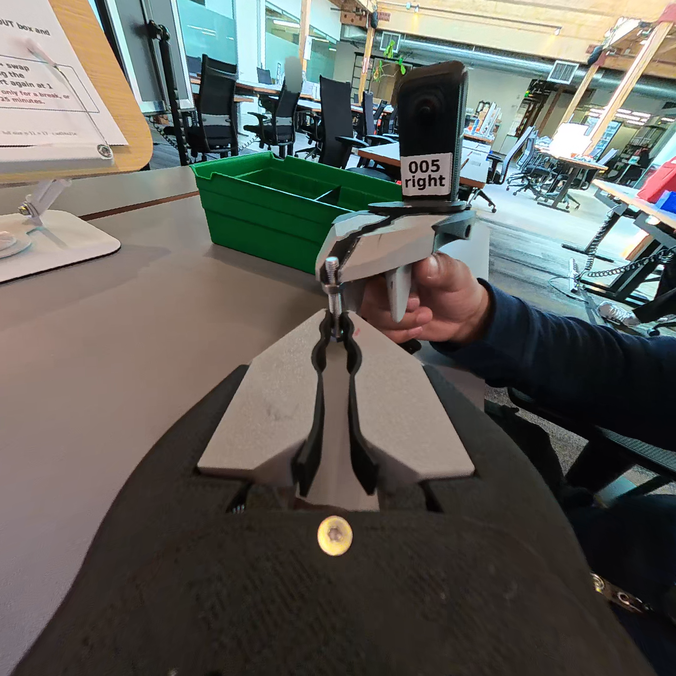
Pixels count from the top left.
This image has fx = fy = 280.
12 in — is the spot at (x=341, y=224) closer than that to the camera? Yes
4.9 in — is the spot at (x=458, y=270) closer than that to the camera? No
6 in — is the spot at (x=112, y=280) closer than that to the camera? No
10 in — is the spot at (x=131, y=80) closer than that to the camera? No
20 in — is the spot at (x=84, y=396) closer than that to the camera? Yes
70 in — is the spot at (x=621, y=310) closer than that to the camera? No
